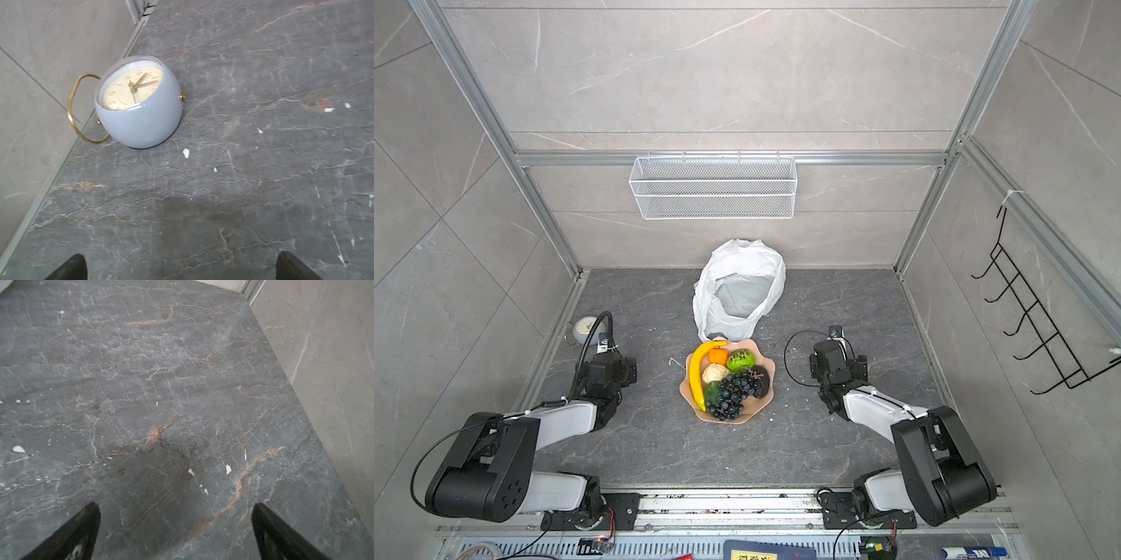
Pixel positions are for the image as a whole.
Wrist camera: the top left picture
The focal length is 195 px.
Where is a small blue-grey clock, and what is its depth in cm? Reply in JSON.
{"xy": [141, 103], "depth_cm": 16.5}
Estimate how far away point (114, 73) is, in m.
0.206
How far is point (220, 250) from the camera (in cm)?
14.3
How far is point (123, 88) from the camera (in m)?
0.197
